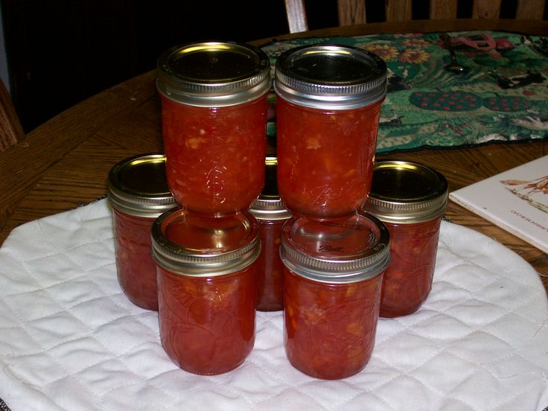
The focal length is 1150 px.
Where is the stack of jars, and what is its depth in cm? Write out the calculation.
Location: (269, 215)
Endpoints: (234, 367), (266, 57)
Size in pixels = √((266 - 234)² + (367 - 57)²) = 312 px
Real size ≈ 20.7 cm
Depth = focal length · real size / size in pixels = 1150 · 20.7 / 312 = 76.3 cm
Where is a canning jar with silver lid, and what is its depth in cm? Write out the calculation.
Location: (327, 127)
Endpoints: (320, 217), (333, 45)
Size in pixels = √((333 - 320)² + (217 - 45)²) = 172 px
Real size ≈ 11.1 cm
Depth = focal length · real size / size in pixels = 1150 · 11.1 / 172 = 74.2 cm
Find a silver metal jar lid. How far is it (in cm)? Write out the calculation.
Location: (213, 73)
Endpoints: (158, 74), (269, 73)
Size in pixels = √((269 - 158)² + (74 - 73)²) = 111 px
Real size ≈ 7.2 cm
Depth = focal length · real size / size in pixels = 1150 · 7.2 / 111 = 74.6 cm
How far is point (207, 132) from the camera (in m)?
0.732
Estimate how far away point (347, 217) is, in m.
0.766
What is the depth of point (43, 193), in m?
0.951
